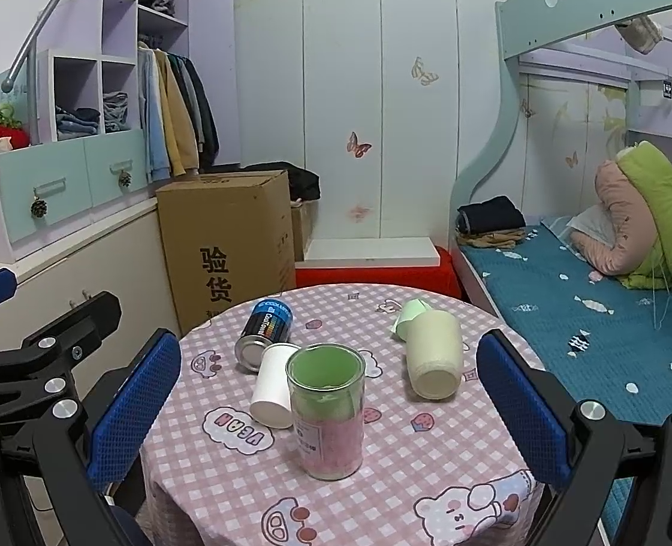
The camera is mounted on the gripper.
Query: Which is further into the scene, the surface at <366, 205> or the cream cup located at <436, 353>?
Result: The surface at <366, 205>.
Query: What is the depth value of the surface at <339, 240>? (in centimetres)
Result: 196 cm.
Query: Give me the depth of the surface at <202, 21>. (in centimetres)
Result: 147 cm.
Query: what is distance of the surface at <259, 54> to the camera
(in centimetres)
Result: 161 cm.
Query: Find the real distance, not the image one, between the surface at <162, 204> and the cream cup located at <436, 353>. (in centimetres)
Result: 115 cm.
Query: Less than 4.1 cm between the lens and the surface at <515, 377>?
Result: No.
